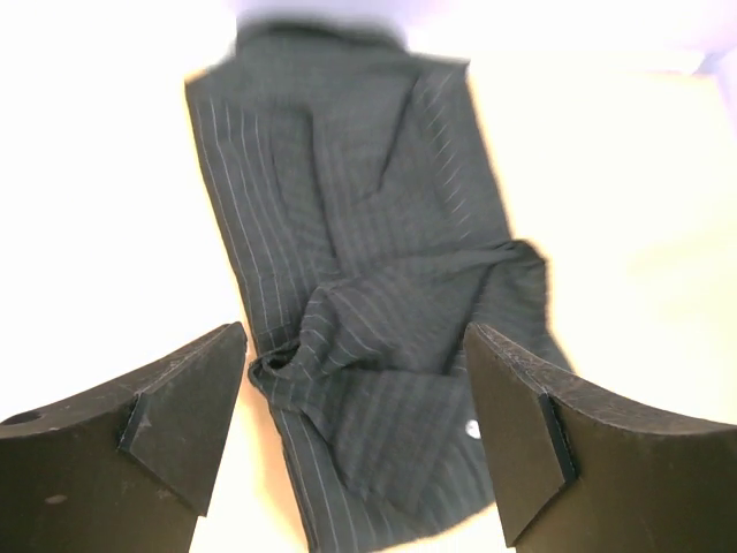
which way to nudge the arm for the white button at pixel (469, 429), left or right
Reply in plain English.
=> From the hand's current position, the white button at pixel (469, 429) is to the right.
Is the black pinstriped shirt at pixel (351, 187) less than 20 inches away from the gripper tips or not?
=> Yes.
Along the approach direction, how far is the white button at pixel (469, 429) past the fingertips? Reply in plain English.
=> The remaining forward travel before the fingers are even with the white button at pixel (469, 429) is 4 centimeters.
